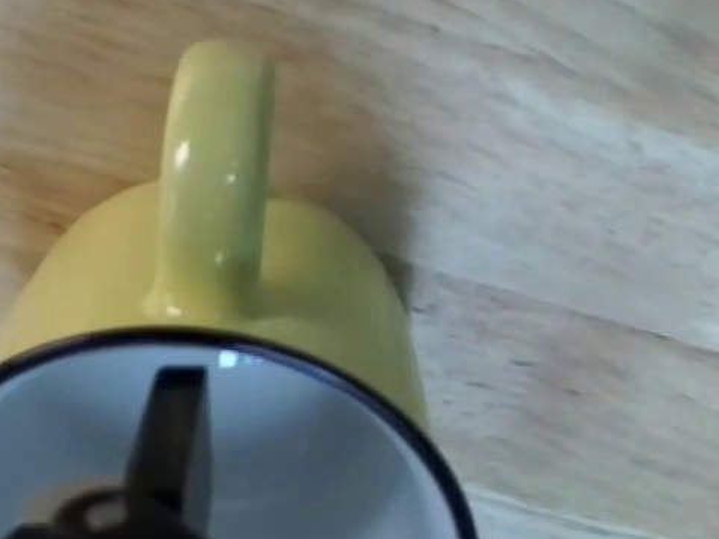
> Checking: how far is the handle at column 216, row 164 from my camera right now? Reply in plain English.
I'd estimate 6.4 inches.
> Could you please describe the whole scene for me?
A glossy yellow mug with a dark rim and a pale interior is seen from above on a light wooden surface. Its handle points towards the top of the photo. A dark object shows in front of or inside the mug's opening near the bottom edge.
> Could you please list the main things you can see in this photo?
Yellow mug, wooden surface, dark object
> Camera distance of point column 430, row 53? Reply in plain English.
Its depth is about 8.9 inches.
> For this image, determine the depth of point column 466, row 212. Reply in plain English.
The camera is 9.5 inches from point column 466, row 212.
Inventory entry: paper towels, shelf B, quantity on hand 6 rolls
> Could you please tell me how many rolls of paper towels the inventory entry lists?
The entry lists 6 rolls of paper towels.
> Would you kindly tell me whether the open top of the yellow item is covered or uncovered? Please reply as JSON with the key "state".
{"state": "uncovered"}
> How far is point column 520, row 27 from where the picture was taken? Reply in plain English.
8.9 inches from the camera.
